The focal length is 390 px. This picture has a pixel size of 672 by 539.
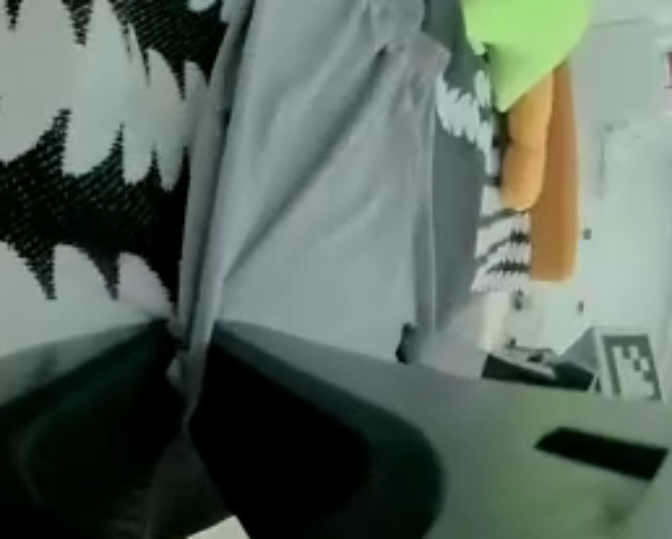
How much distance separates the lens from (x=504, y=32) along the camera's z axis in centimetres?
48.9

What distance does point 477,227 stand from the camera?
51.4cm

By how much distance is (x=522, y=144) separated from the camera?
69.1 cm

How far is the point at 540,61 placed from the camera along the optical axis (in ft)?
1.823

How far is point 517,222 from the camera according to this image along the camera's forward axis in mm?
920

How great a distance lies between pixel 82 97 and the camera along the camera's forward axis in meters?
0.091

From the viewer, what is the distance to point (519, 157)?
702 mm

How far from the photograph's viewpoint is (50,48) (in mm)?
79

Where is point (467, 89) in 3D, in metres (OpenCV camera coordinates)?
(0.156, -0.186, 0.429)

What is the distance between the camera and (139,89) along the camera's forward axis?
0.343ft

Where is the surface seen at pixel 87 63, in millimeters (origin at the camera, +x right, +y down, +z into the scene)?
(-71, -58, 88)
